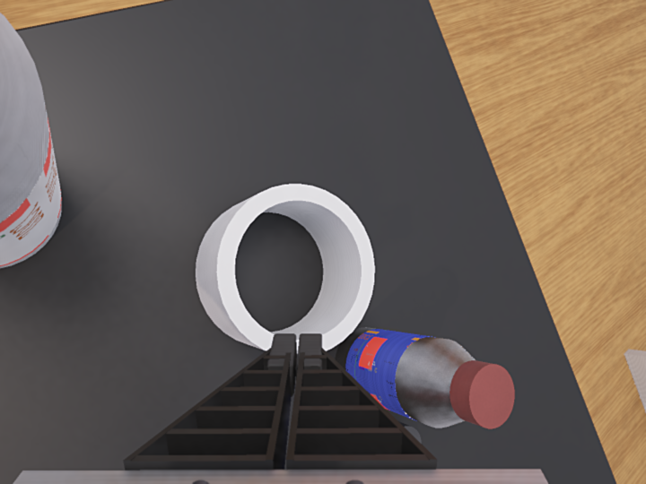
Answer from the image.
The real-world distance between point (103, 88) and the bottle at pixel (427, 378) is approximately 23.5cm.
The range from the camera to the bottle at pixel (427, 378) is 23.9cm.
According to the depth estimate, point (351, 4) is 34.4cm from the camera.
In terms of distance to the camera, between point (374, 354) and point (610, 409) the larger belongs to point (610, 409).
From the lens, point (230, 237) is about 23.8cm away.
